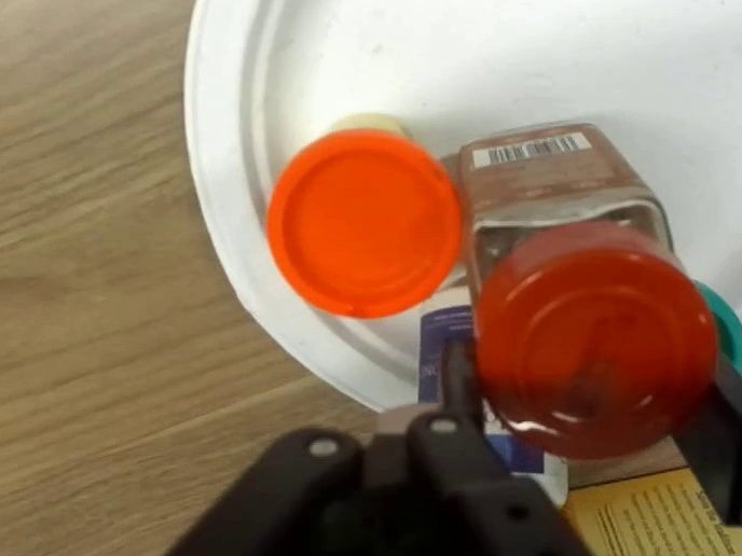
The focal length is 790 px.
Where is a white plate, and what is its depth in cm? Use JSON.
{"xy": [683, 14], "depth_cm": 24.0}
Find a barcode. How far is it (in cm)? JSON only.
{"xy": [563, 143], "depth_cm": 21.8}
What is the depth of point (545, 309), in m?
0.146
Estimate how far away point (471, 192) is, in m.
0.199
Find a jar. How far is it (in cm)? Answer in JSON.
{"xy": [596, 337], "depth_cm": 14.6}
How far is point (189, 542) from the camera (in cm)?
9.8
